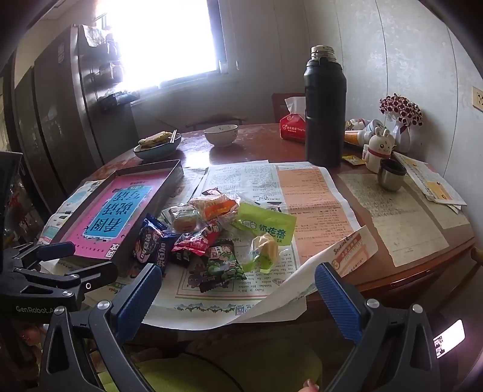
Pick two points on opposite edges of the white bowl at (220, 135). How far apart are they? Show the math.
Physical span ≈ 10.1 cm
Edges: (205, 138), (237, 134)
Span in the image = √((237 − 205)² + (138 − 134)²) = 32 px
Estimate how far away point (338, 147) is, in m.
0.371
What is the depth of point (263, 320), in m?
0.162
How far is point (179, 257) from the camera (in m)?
0.227
